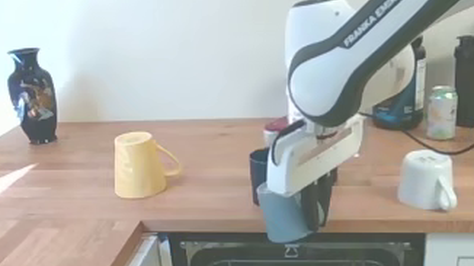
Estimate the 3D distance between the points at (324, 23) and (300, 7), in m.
0.04
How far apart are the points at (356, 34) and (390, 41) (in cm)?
3.9
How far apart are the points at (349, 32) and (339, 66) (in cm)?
3.8
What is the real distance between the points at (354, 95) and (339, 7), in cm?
15.6
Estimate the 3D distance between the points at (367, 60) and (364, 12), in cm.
5.0
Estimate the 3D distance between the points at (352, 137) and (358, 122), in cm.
2.4
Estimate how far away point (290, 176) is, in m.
0.81
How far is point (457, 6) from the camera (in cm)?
57.2
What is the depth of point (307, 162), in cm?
83.3
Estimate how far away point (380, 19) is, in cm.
60.2
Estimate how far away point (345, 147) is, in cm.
89.9
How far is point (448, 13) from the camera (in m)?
0.58
